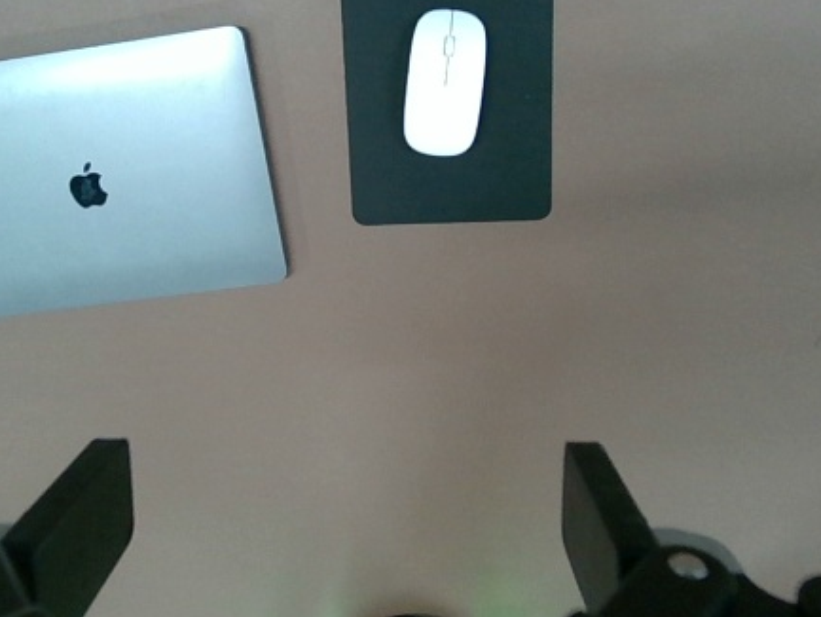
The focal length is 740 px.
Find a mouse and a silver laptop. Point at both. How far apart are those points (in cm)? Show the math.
Mouse: at (448, 59), depth ≈ 55.5 cm
Silver laptop: at (90, 175), depth ≈ 60.2 cm
Gap in the image plane ≈ 30.3 cm
Depth gap = 60.2 - 55.5 = 4.7 cm
Distance = sqrt(gap in the image plane^2 + depth gap^2) = sqrt(30.3^2 + 4.7^2) = 30.7 cm
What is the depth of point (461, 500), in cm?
67.9
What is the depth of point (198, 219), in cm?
60.8
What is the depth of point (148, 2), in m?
0.576
